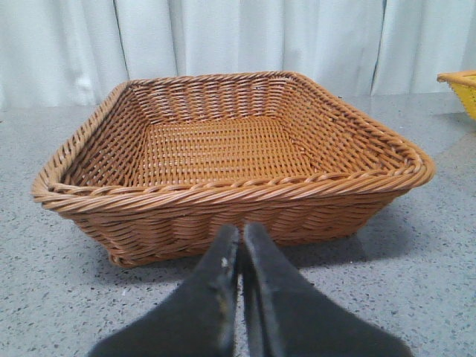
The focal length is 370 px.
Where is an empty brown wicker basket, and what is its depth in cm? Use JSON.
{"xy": [224, 190], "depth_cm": 19.9}
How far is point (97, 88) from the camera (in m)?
0.632
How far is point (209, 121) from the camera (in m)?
0.499
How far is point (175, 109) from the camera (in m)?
0.497
